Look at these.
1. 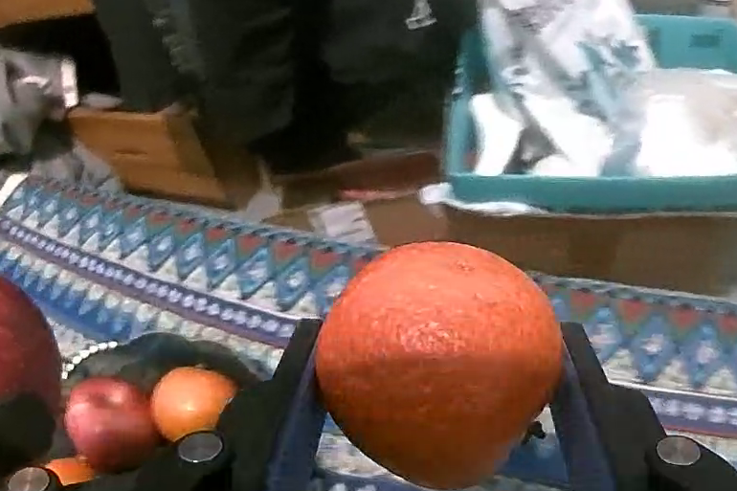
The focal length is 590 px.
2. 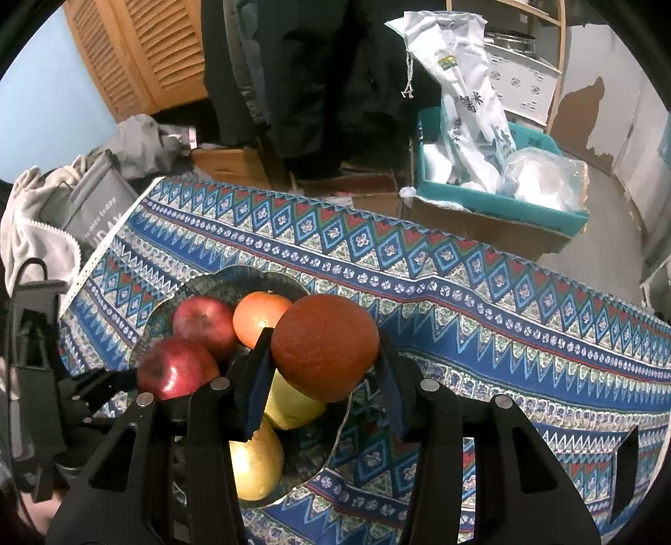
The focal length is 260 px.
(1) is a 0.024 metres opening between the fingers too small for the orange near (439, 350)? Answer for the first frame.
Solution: yep
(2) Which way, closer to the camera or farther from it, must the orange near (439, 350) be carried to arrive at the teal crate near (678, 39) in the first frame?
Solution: farther
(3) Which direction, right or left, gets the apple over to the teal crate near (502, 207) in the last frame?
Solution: right
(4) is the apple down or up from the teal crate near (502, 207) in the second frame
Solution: down
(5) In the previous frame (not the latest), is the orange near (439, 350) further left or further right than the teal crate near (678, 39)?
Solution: left
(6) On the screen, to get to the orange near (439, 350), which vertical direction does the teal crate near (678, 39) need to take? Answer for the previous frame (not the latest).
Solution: down
